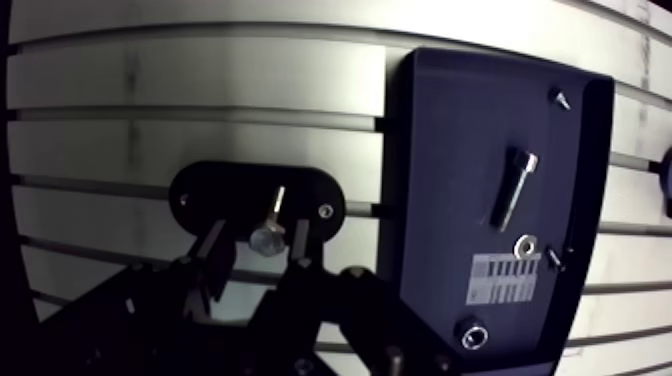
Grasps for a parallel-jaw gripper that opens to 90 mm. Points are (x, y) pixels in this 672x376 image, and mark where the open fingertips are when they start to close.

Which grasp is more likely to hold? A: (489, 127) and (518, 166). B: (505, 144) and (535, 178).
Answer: B

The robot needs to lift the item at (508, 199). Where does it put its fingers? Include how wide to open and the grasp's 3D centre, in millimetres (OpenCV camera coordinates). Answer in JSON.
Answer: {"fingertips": [[490, 180], [528, 198]], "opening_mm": 30, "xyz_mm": [104, -5, 208]}

